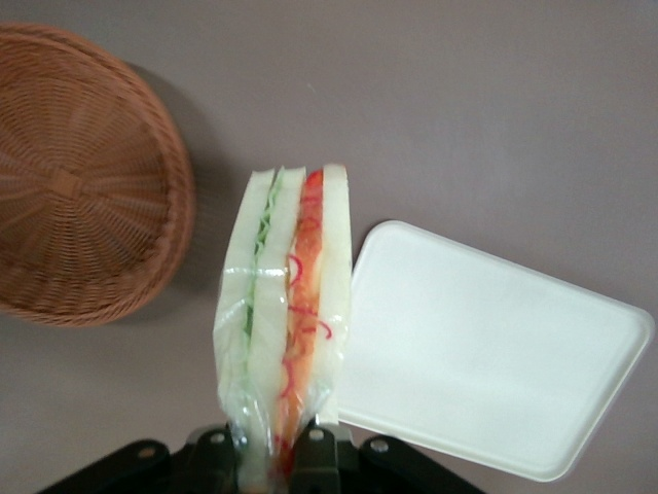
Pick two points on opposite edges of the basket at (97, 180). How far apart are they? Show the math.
Real span ≈ 27.0 cm
Edge pixels: (97, 47), (97, 324)
Span in pixels = 324 - 47 = 277 px
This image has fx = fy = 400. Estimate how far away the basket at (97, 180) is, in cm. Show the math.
Depth = focal length × real span / span in pixels = 400 × 27.0 / 277 = 39.0 cm
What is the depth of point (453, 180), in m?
0.447
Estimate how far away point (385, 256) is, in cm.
46.2
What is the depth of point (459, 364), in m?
0.498
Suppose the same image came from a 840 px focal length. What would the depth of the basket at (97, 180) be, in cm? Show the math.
Depth = focal length × real span / span in pixels = 840 × 27.0 / 277 = 81.9 cm
